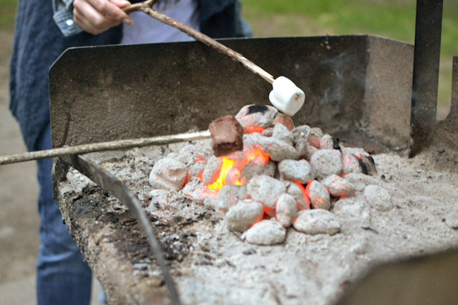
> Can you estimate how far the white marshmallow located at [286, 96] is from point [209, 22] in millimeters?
~378 mm
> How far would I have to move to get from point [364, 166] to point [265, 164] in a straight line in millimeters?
~122 mm
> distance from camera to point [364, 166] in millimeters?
~810 mm
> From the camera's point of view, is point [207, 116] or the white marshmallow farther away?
point [207, 116]
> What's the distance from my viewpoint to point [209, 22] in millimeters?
~1097 mm
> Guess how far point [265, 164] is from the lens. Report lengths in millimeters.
~757 mm
